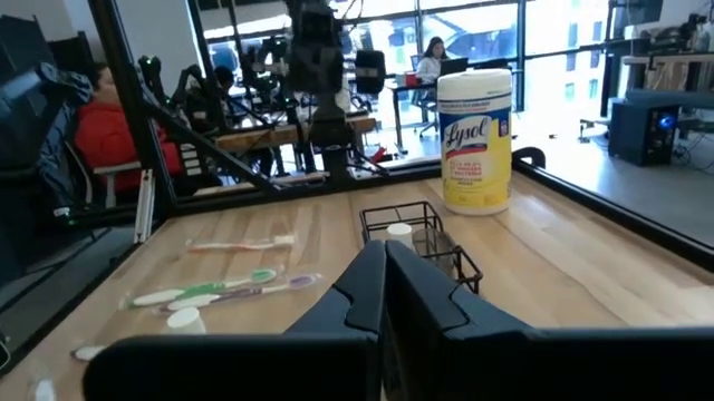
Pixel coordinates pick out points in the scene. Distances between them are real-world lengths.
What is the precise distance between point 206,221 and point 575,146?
382.2 cm

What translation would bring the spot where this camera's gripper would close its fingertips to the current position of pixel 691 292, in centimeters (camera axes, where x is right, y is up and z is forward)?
(31.1, -7.2, 23.5)

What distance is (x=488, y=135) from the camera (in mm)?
515

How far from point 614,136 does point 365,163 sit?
323.3 cm

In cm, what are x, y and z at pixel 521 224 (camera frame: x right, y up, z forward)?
(24.0, -3.8, 52.0)

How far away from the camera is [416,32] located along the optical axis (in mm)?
4367

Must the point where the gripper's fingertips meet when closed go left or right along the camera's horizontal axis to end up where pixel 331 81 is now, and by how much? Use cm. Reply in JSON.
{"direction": "left", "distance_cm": 4.0}

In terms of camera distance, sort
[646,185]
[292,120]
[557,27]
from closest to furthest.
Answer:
[292,120] < [646,185] < [557,27]

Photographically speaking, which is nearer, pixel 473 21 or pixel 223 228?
pixel 223 228

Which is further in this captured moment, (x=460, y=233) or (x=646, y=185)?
(x=646, y=185)

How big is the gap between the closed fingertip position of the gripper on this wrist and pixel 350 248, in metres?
0.413

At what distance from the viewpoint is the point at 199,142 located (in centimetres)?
70.2

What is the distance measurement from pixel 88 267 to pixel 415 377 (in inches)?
121.05

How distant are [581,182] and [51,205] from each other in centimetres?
307.8

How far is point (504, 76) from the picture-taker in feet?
1.655

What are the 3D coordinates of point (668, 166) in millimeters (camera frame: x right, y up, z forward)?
(2435, 241, 2783)

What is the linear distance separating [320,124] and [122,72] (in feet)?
1.209

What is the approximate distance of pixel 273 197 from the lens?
752 mm

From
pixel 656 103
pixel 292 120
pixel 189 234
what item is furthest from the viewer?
pixel 656 103

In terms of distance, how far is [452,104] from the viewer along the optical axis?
1.705ft

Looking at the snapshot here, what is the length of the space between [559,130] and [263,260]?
13.285 feet

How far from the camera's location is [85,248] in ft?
9.195

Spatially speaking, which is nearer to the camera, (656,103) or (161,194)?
(161,194)

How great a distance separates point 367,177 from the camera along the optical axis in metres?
0.759

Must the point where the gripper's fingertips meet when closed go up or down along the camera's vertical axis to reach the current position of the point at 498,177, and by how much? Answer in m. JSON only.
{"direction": "up", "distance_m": 0.049}

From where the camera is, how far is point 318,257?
505 mm

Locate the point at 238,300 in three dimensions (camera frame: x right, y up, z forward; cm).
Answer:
(-13.9, -12.2, 43.2)
